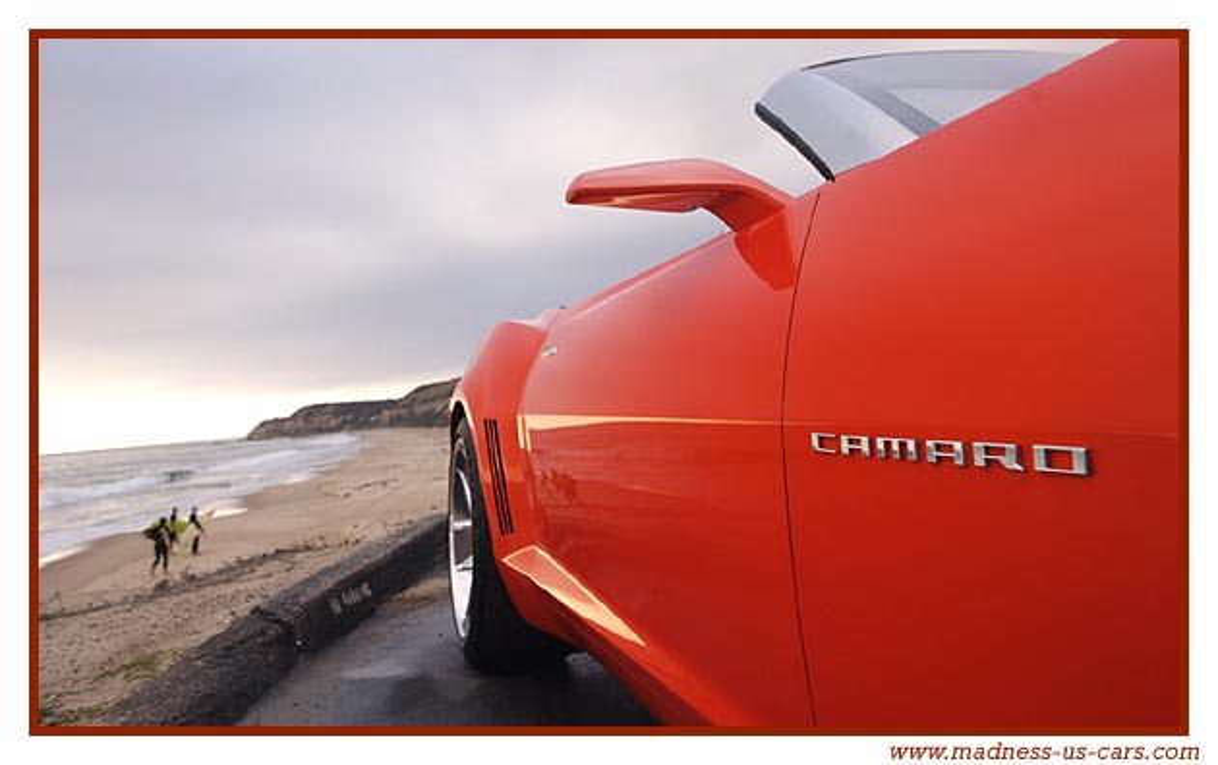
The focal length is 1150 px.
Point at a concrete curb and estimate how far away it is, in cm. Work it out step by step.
Pixel: (281, 632)
Edge pixels: (122, 725), (443, 532)
Apparent span = sqrt((443 - 122)^2 + (725 - 532)^2) = 375 px
Physical span: about 154.7 cm
Depth = focal length * physical span / apparent span = 1150 * 154.7 / 375 = 474.4 cm
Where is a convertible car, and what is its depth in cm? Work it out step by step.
Pixel: (861, 416)
Edge pixels: (478, 665), (1180, 213)
Apparent span = sqrt((1180 - 478)^2 + (665 - 213)^2) = 835 px
Physical span: about 168.7 cm
Depth = focal length * physical span / apparent span = 1150 * 168.7 / 835 = 232.3 cm
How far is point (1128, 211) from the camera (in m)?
2.02
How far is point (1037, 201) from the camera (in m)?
2.12
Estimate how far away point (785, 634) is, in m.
2.49
